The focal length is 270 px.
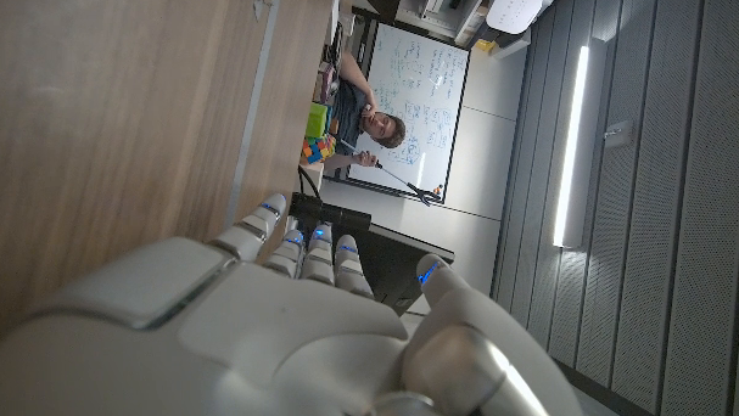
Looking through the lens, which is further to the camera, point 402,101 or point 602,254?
point 402,101

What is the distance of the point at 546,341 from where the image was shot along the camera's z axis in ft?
5.68

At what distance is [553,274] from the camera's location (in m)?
1.79

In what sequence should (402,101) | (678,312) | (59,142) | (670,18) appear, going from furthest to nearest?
(402,101) > (670,18) > (678,312) > (59,142)

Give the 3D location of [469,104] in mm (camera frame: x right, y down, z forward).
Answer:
(898, -861, 2448)

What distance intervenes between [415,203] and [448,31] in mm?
1349

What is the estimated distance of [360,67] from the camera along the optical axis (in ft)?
7.03

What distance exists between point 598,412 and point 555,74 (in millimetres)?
2112

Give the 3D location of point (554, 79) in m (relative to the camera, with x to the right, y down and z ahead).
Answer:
(1.462, -0.934, 2.154)

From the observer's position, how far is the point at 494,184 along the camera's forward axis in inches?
96.13

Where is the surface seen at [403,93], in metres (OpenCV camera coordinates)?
(0.268, -0.829, 2.138)

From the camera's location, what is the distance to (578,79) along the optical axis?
1.72 meters

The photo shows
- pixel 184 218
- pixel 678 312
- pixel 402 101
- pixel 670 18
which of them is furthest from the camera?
pixel 402 101

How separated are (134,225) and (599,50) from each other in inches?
94.79

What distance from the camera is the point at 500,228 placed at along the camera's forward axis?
95.30 inches

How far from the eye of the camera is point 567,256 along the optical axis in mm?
1704

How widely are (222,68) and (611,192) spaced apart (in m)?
1.98

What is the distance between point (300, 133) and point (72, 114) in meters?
0.38

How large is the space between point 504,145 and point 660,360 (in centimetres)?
175.3

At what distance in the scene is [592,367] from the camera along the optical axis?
1.42 m

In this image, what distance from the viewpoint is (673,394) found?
107.7 centimetres

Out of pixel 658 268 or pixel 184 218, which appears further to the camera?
pixel 658 268

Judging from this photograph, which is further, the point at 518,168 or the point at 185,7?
the point at 518,168
